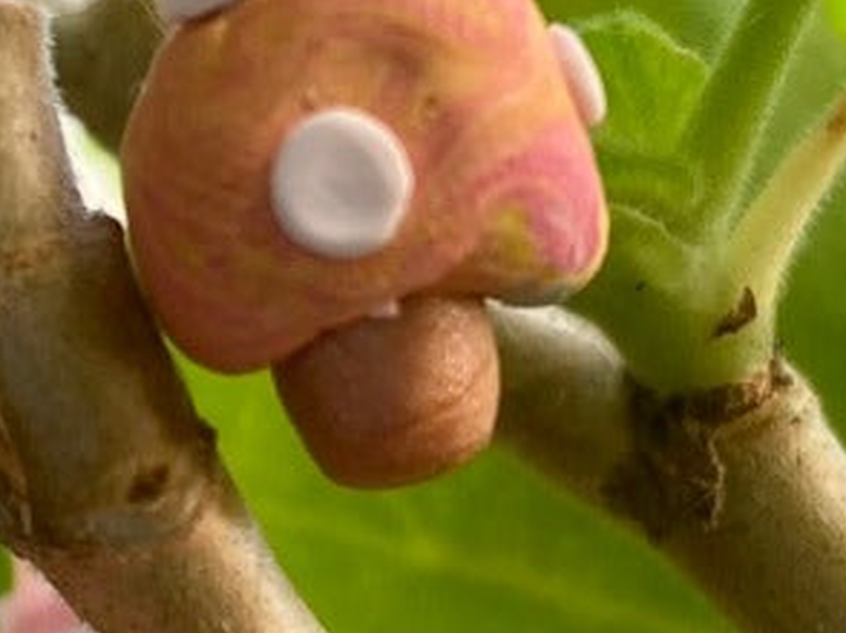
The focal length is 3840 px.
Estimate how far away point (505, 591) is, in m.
0.178
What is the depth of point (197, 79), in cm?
12.2
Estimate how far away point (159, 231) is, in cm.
12.1
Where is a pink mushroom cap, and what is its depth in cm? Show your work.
Location: (392, 70)
Edges: (133, 248), (553, 47)
Size in pixels = sqrt((553 - 133)^2 + (248 - 47)^2) = 466 px
Physical size ≈ 1.5 cm
Depth = focal length * physical size / size in pixels = 3840 * 1.5 / 466 = 12.4 cm
